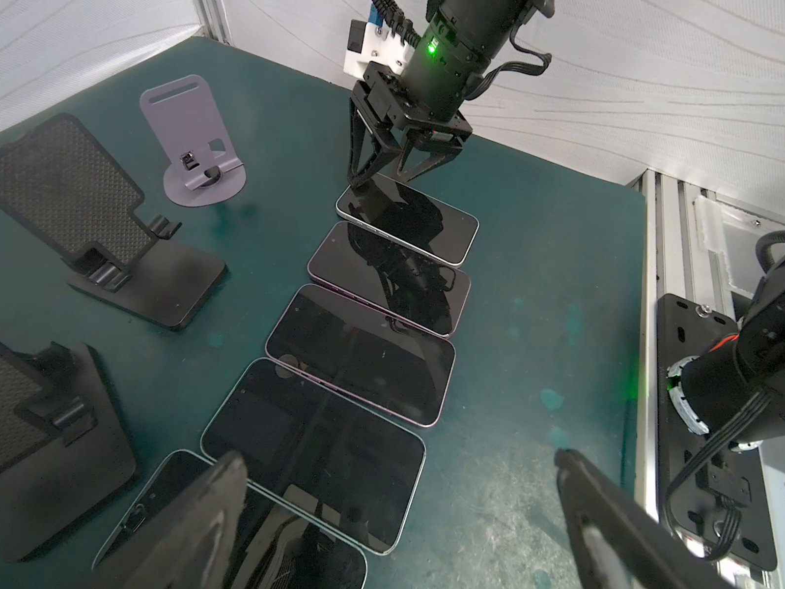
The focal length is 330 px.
remaining stroke from the gripper tips to the purple-edged phone @ (338,340):
16.6 centimeters
end-effector offset to the grey round-based stand @ (207,195):
20.0 centimeters left, 0.8 centimeters up and 29.4 centimeters forward
the purple-edged phone @ (338,340) side relative to gripper (left/right):
Left
